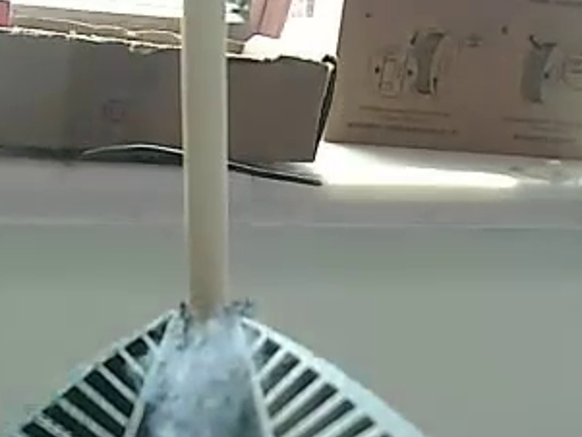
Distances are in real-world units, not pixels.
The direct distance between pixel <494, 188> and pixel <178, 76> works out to 7 inches.
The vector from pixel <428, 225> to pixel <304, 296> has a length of 3 inches.
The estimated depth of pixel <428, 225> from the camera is 18 inches.
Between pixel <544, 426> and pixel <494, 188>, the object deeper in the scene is pixel <544, 426>.
